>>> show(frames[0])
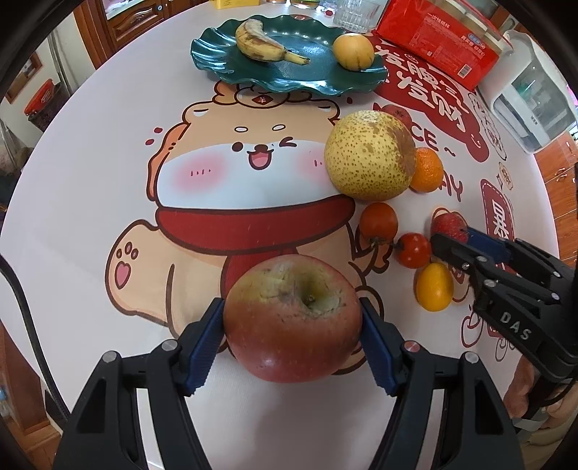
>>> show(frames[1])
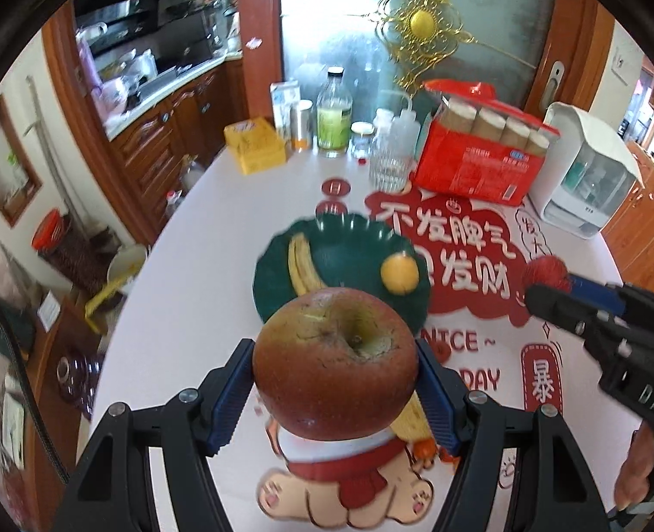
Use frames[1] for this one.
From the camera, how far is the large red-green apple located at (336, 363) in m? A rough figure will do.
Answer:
about 0.08m
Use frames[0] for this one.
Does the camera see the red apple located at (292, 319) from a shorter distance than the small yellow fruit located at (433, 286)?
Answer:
yep
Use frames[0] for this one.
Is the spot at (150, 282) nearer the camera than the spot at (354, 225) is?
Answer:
yep
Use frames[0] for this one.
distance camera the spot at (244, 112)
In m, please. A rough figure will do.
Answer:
about 0.17m
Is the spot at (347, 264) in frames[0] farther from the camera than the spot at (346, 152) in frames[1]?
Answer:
nope
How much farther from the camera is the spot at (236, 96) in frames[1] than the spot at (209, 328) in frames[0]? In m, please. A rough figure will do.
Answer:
1.60m
